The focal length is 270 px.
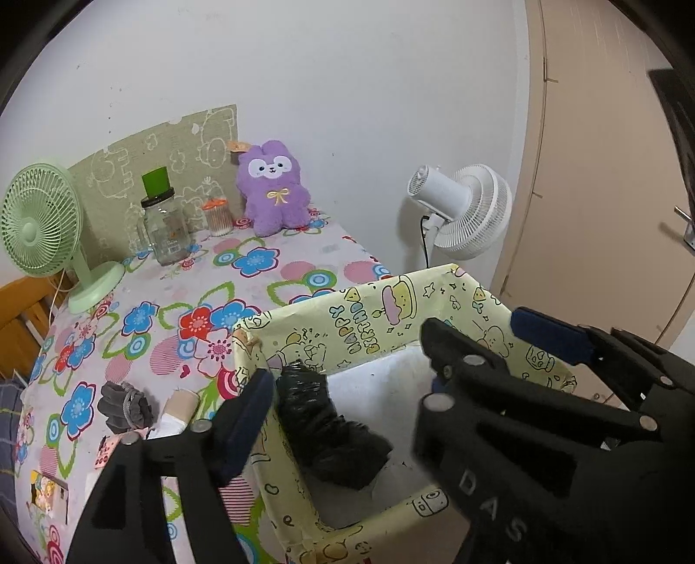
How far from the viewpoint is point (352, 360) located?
0.234 metres

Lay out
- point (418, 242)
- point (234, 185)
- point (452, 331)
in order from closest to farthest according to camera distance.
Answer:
point (452, 331), point (234, 185), point (418, 242)

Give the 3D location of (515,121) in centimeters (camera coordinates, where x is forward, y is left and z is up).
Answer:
(72.0, -65.2, 71.8)

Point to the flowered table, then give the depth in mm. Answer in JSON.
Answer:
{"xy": [269, 264], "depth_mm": 414}

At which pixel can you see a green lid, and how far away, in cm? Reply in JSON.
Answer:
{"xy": [156, 182], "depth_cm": 34.6}

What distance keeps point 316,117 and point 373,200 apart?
29.4cm

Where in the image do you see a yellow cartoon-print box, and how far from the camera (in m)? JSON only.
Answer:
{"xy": [369, 320], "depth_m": 0.216}

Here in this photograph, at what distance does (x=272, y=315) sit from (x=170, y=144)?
537 millimetres

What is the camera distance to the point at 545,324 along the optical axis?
0.366ft

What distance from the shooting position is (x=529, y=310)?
12.4 centimetres

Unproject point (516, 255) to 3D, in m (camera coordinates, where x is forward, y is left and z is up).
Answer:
(1.033, -0.750, 0.216)

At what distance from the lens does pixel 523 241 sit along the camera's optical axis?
970mm

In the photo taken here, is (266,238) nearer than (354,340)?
No

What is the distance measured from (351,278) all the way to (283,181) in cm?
26.2

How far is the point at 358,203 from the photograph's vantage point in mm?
715

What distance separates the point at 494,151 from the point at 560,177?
279 mm

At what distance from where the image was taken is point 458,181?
25.52 inches

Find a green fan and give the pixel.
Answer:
[39, 226]

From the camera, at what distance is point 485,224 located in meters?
0.562

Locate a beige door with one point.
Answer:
(608, 173)

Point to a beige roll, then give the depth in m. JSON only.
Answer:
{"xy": [182, 403], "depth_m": 0.207}

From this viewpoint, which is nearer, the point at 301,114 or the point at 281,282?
the point at 281,282

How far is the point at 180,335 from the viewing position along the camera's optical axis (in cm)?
29.3
